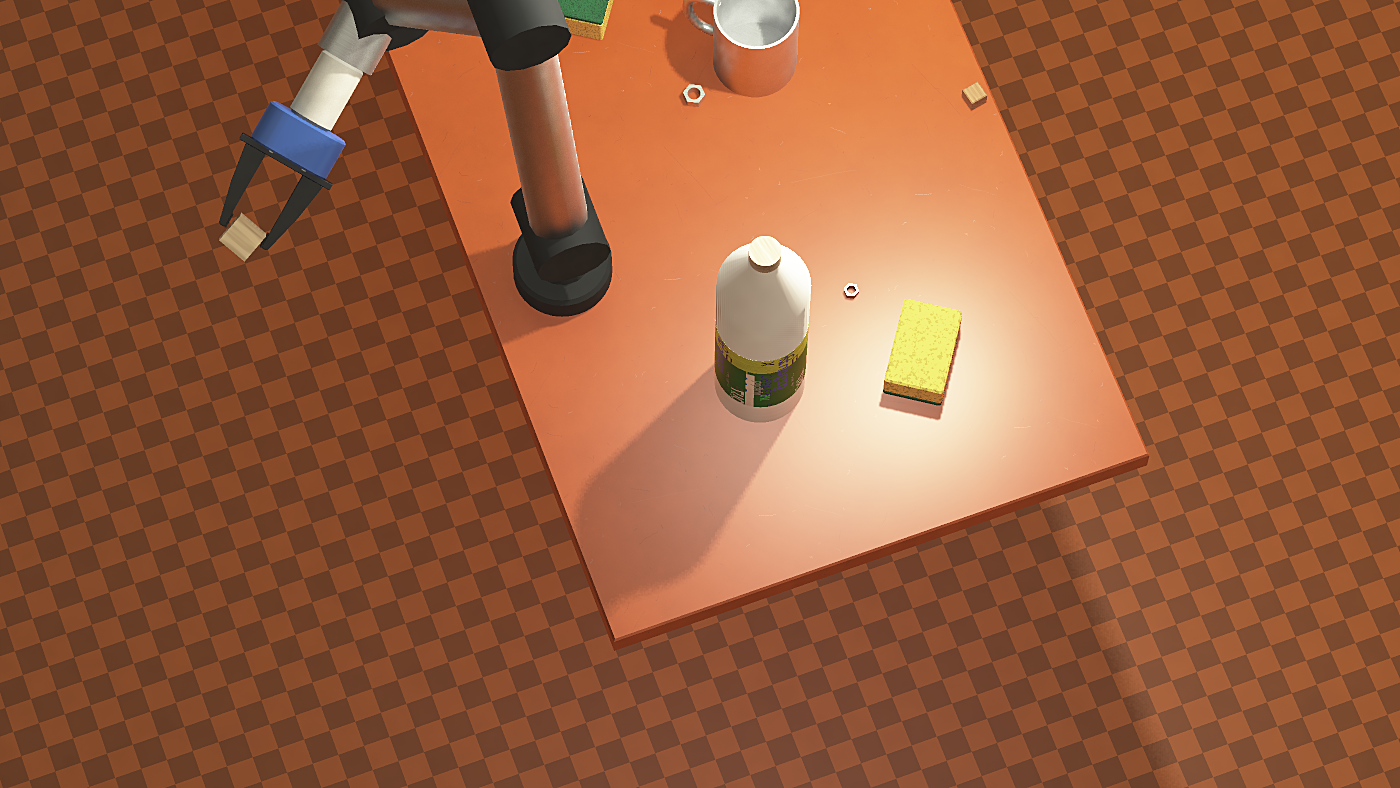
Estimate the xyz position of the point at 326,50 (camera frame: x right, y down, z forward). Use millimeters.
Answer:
(-337, -310, 4373)

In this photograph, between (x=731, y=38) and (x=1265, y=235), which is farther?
(x=1265, y=235)

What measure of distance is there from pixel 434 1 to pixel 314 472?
4.453 ft

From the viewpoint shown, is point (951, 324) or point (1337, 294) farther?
point (1337, 294)

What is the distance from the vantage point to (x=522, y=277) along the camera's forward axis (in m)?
4.70

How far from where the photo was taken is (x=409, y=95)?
4.81 metres

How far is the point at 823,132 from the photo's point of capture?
4799mm

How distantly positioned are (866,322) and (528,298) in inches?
13.00

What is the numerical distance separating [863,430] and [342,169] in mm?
1180

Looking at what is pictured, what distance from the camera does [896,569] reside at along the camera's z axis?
5481 mm

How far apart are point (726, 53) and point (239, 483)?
1040 mm

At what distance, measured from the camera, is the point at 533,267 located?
15.434 ft

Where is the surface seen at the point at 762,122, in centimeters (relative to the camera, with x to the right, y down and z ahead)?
(6.2, -26.9, 480.3)

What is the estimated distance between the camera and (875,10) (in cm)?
485.0

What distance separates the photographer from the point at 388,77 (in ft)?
18.73

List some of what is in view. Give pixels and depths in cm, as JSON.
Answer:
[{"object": "sponge", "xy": [922, 352], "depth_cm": 467.4}, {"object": "cube", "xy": [974, 96], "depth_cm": 479.5}]

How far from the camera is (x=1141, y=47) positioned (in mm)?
5730
